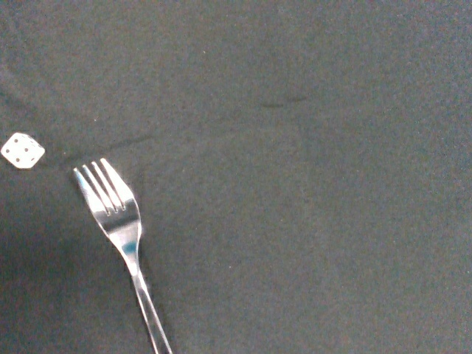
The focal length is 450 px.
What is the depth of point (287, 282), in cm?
28.6
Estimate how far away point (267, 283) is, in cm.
28.7
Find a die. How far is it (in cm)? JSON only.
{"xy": [22, 150], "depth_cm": 29.3}
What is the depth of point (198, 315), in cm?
28.8
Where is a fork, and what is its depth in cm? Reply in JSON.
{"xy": [117, 222], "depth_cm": 29.0}
